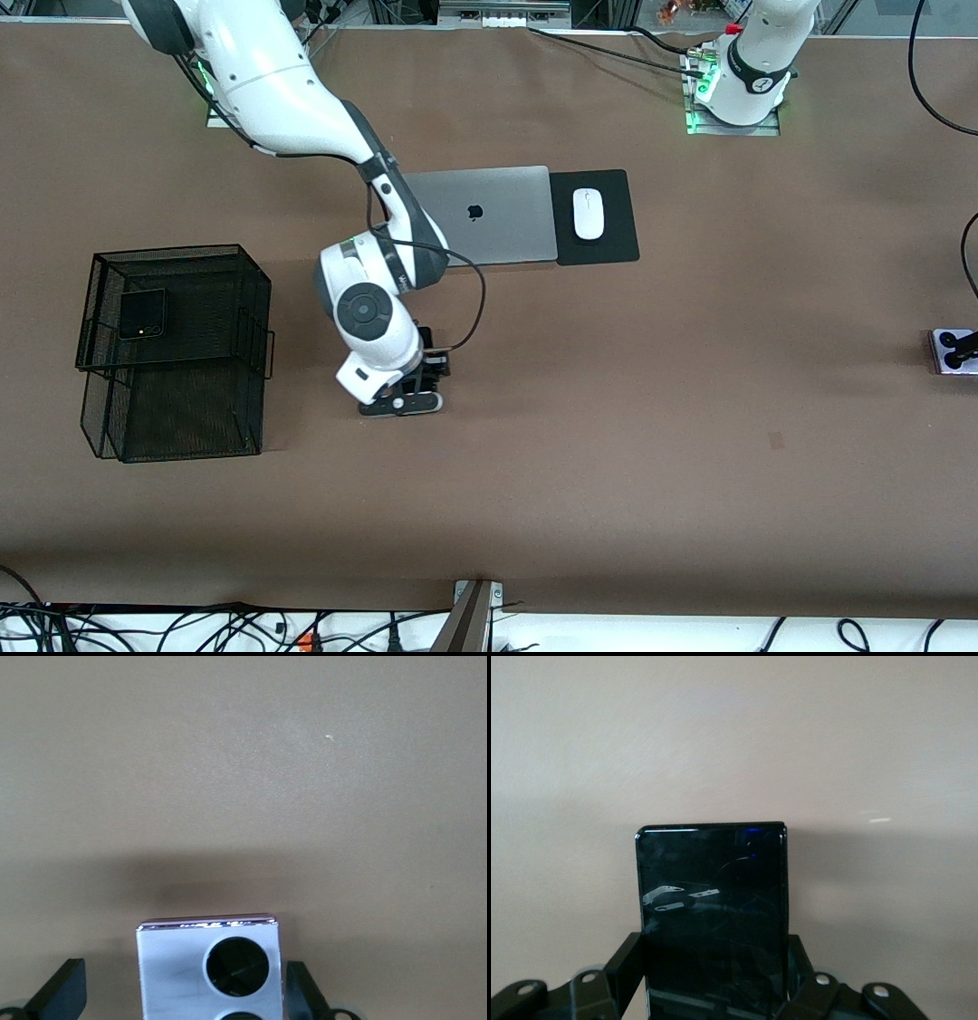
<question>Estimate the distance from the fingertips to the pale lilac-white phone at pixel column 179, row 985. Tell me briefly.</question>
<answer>Approximately 1.3 centimeters.</answer>
